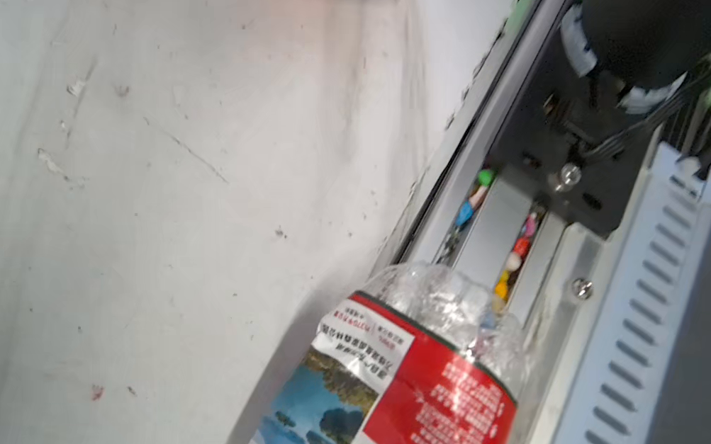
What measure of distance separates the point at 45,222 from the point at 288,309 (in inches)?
3.85

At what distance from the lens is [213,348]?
0.18 metres

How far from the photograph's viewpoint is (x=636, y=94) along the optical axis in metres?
0.24

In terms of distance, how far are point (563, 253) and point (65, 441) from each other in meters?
0.22

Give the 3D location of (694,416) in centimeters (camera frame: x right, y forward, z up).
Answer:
(15.5, 22.2, -8.5)

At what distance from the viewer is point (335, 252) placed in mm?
204

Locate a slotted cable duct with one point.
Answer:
(616,410)

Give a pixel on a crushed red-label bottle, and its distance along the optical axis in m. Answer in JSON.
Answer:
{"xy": [394, 433], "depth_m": 0.137}

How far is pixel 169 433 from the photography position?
0.16 m

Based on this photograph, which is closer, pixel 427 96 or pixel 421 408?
pixel 421 408

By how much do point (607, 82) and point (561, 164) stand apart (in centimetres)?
4.6

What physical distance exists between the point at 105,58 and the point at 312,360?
6.06 inches

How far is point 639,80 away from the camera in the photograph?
0.24 m

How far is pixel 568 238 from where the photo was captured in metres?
0.24

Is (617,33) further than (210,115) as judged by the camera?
Yes

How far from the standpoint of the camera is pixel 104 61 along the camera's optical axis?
0.21 metres

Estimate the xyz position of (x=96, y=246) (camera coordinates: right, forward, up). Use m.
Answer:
(-0.101, 0.178, -0.010)

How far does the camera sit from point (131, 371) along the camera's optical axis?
6.54 inches
